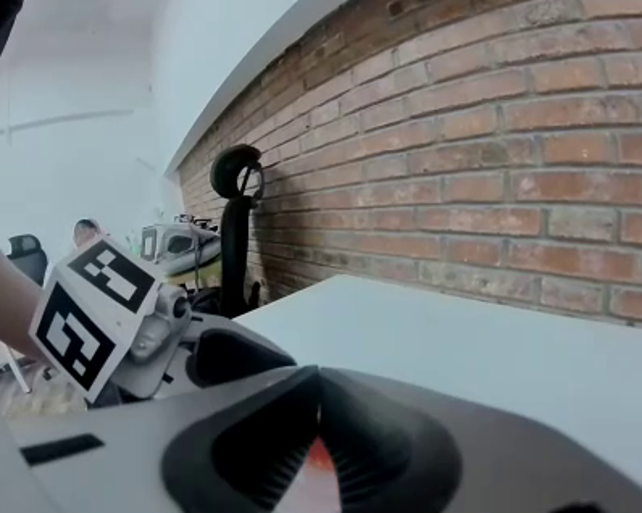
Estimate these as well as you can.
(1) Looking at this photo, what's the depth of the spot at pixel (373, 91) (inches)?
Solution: 18.3 in.
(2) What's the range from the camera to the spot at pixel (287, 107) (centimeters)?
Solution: 68.4 cm.
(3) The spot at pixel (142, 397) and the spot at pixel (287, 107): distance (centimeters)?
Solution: 78.5 cm.
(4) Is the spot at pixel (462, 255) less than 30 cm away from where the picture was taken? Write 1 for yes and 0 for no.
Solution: 0
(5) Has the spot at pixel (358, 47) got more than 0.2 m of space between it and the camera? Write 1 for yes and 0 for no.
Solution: 1
